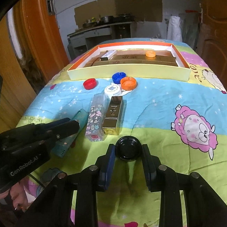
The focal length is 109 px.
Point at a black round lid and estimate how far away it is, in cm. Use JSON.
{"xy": [128, 148], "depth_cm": 11.9}
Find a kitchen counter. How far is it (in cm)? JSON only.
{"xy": [95, 29], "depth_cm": 126.4}
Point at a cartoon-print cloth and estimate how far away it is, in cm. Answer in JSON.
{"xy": [166, 97], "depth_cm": 18.0}
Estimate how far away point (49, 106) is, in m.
0.201
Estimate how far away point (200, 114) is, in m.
0.152
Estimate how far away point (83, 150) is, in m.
0.134
